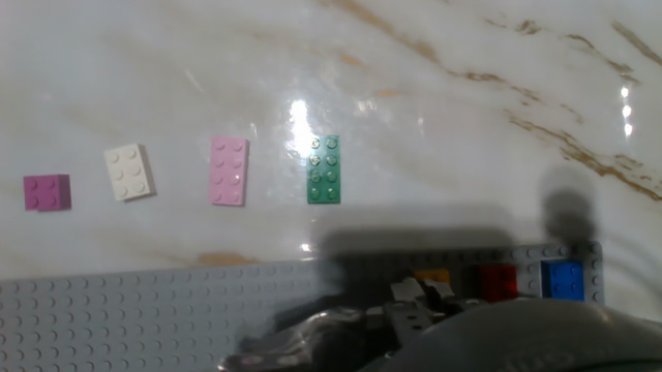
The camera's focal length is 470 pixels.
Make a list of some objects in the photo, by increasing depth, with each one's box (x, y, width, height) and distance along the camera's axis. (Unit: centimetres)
- pink lego brick: [24, 175, 47, 36]; 21.6 cm
- white lego brick: [104, 144, 50, 56]; 21.7 cm
- pink lego brick: [208, 136, 40, 70]; 21.9 cm
- red lego brick: [479, 265, 39, 38]; 22.3 cm
- gray lego baseplate: [0, 243, 604, 129]; 22.4 cm
- green lego brick: [307, 135, 34, 69]; 22.4 cm
- orange lego brick: [414, 269, 36, 15]; 22.4 cm
- blue lego brick: [541, 261, 43, 40]; 22.5 cm

